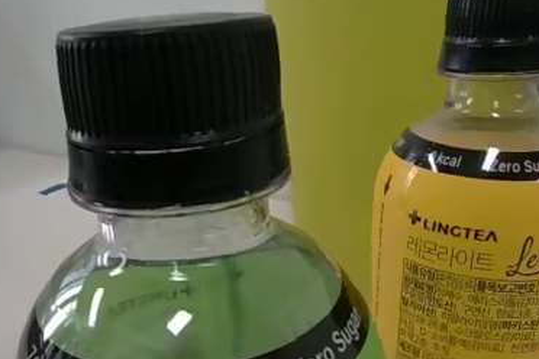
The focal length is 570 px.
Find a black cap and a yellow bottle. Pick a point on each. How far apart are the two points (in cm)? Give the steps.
Black cap: at (177, 109), depth ~ 6.9 cm
Yellow bottle: at (464, 264), depth ~ 14.5 cm
Difference across the image ~ 7.3 cm
Depth difference = 14.5 - 6.9 = 7.6 cm
Distance = sqrt(difference across the image**2 + depth difference**2) = sqrt(7.3**2 + 7.6**2) = 10.5 cm
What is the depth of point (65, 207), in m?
0.62
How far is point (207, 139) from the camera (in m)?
0.07
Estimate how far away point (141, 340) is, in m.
0.07
